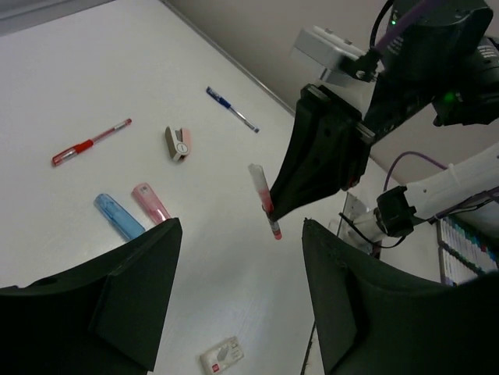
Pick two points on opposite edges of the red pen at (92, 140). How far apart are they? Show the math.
True size ≈ 14.6 cm
Edge pixels: (52, 162), (131, 120)
Size in the image = √((131 - 52)² + (162 - 120)²) = 89 px
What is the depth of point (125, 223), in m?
0.433
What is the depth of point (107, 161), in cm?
47.7
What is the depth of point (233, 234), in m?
0.536
